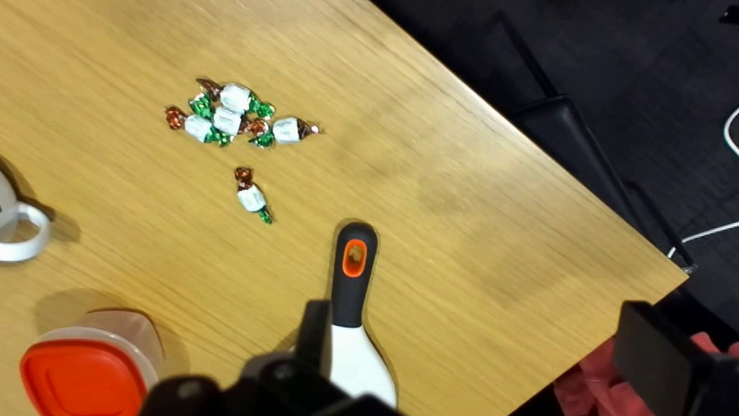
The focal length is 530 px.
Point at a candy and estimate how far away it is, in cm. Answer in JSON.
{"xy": [252, 200], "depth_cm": 47.4}
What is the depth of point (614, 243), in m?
0.486
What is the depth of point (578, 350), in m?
0.557
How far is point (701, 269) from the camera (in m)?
1.381
